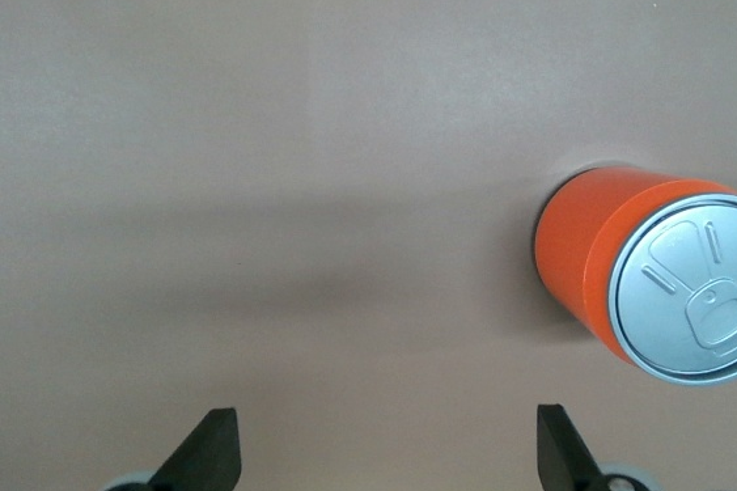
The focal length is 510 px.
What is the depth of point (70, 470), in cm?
64.8
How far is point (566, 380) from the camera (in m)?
0.650
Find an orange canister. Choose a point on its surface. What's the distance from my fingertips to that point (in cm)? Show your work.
Where the fingertips would meet: at (388, 413), depth: about 16.4 cm
Orange canister: at (682, 271), depth: about 41.3 cm
Ahead = object depth - fingertip depth = 41.3 - 16.4 = 24.9 cm
Right of the fingertips: about 22.5 cm
Down from the fingertips: about -2.4 cm
Straight-line distance = sqrt(ahead^2 + right^2 + down^2) = sqrt(24.9^2 + 22.5^2 + (-2.4)^2) = 33.6 cm
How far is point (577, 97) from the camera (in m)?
0.584
